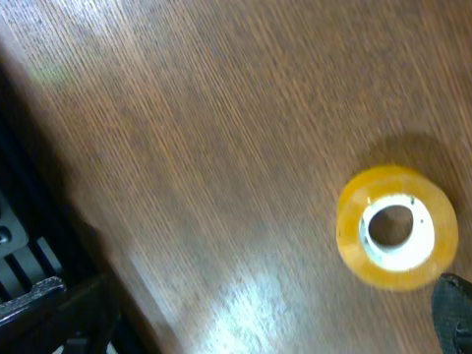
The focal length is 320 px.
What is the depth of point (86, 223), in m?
0.191
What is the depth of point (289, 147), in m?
0.161
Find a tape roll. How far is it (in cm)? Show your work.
Pixel: (397, 266)
Edge pixels: (397, 165), (397, 289)
Size in the image = 289 - 165 = 124 px
Actual size: about 5.9 cm
Depth = focal length * actual size / size in the image = 320 * 5.9 / 124 = 15.2 cm
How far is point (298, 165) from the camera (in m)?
0.163
